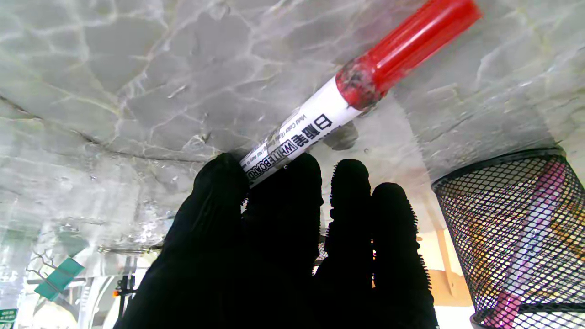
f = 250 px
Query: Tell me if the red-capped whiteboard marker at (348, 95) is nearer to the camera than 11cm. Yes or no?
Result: yes
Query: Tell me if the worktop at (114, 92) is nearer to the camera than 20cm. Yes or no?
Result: yes
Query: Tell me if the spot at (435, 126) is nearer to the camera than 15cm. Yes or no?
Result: yes
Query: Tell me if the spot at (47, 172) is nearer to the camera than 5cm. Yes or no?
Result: no
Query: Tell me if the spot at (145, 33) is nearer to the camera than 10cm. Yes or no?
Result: yes
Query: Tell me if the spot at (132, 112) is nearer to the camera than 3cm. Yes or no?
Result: no
